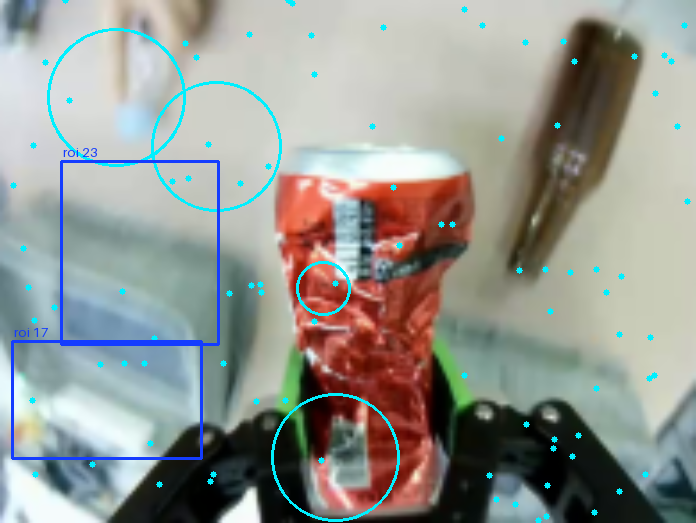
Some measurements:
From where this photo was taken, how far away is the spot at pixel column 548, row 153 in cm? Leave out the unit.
25.6
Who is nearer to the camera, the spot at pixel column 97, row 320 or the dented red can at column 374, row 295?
dented red can at column 374, row 295
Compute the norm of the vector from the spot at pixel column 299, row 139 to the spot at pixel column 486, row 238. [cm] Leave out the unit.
16.1
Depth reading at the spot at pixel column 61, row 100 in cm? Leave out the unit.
34.4
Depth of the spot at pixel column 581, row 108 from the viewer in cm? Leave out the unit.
22.8
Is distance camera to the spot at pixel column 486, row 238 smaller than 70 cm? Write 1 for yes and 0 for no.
1
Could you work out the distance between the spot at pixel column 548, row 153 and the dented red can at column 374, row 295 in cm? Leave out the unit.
21.1
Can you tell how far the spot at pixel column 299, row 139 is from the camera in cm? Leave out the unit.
31.6
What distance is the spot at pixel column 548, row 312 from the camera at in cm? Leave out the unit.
32.3
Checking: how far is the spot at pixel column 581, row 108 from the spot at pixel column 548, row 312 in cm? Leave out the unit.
16.9
